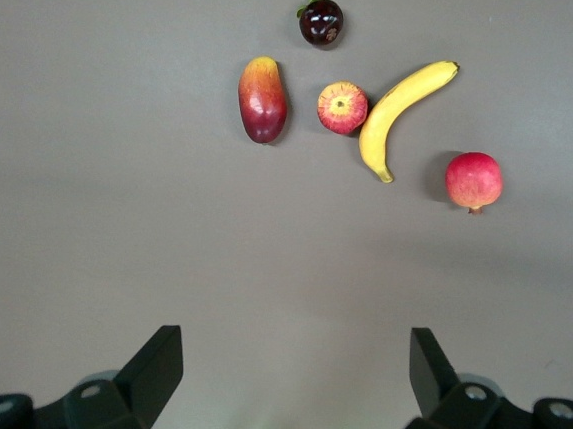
Would the fingertips undershoot the level of the banana seen at 388,109 were the gripper moved 20cm forward along its axis?
yes
Is the apple seen at 341,109 situated within 60cm of the tips of the gripper's fingers, straight-line?
yes
In this image, should the gripper shift left or right to narrow the gap between itself and the banana seen at 388,109?
right
For the gripper to move toward the banana seen at 388,109, is the correct image-space direction up or down?
up
